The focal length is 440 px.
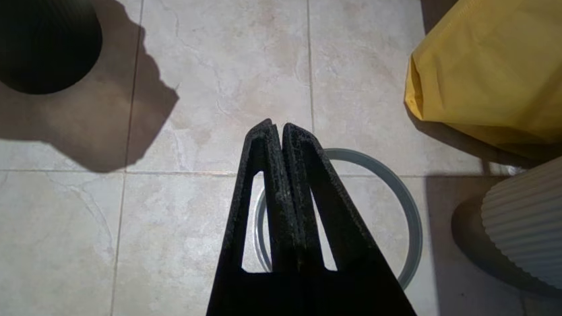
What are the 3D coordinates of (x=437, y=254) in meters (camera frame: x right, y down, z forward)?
(0.238, 0.148, 0.684)

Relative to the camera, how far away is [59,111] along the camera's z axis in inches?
26.71

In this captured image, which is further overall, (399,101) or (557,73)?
(399,101)

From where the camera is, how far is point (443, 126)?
0.742 metres

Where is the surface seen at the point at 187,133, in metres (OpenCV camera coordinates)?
(-0.152, -0.040, 0.688)

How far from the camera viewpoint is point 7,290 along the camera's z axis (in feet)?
1.942

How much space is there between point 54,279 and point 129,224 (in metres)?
0.130

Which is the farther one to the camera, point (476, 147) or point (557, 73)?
point (476, 147)

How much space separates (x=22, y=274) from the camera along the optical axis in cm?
60.1

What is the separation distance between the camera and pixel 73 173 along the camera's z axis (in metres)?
0.650

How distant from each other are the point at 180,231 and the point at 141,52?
31.4 centimetres

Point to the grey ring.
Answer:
[409,220]

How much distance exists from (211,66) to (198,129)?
11.6 cm

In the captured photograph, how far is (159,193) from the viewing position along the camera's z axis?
2.152 feet

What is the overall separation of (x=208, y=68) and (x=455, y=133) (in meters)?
0.427

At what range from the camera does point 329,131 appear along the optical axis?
0.716m

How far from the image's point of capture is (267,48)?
0.745 m
